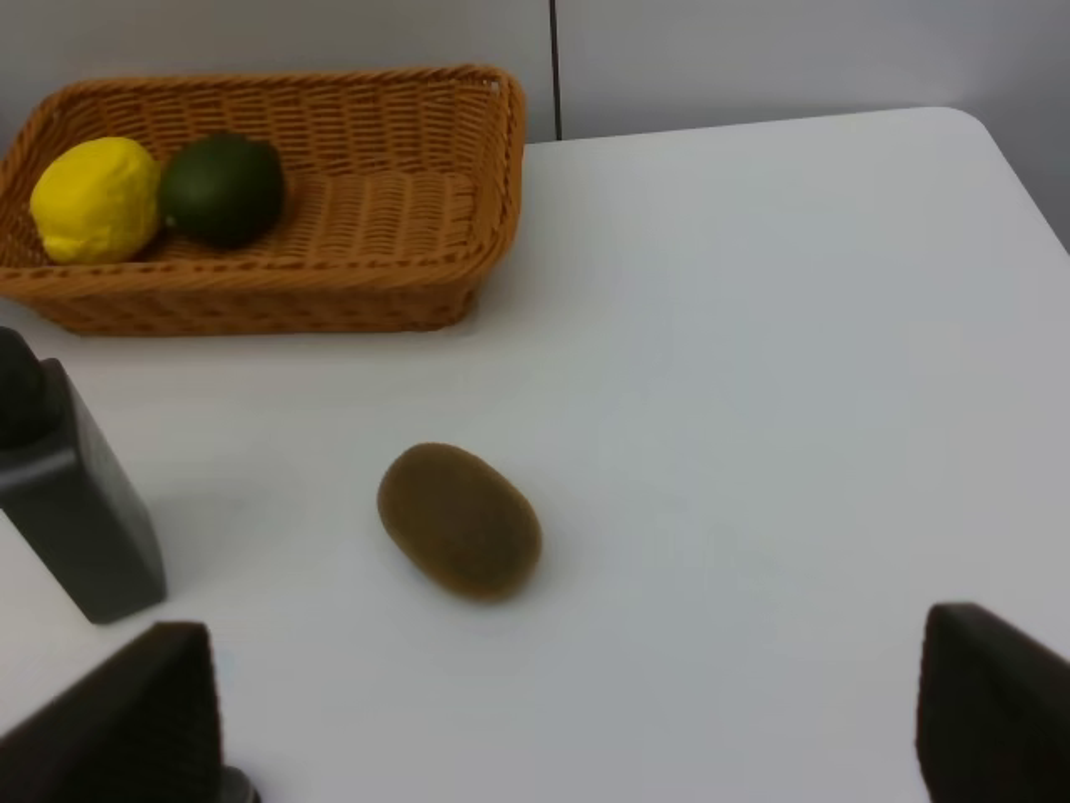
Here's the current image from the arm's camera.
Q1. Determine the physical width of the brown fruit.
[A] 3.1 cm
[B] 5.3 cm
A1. B

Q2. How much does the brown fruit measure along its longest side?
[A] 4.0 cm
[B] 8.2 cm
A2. B

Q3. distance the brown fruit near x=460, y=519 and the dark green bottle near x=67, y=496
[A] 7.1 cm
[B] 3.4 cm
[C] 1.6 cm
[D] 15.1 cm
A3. D

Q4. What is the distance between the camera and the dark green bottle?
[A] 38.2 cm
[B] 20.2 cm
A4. A

